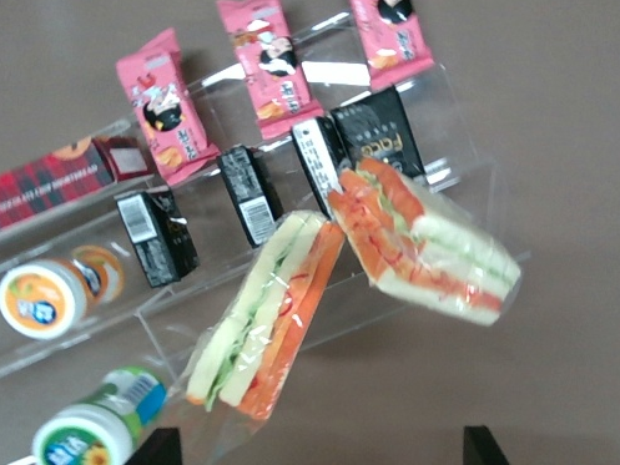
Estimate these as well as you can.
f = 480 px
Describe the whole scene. Packaged snacks are laid out in and around clear plastic trays on a plain grey-brown surface. There are pink packets, small black boxes, a red plaid box, white-lidded containers and two wrapped sandwiches. Two dark tips, probably the gripper's, show at the bottom edge.
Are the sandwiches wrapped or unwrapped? Wrapped in clear plastic
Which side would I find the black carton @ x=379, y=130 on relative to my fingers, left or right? The black carton @ x=379, y=130? right.
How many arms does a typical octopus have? Eight
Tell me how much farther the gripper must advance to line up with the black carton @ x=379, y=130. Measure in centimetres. About 22.3cm along the axis.
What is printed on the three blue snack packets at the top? The three packets are pink, not blue; they show a cartoon figure and snacks.
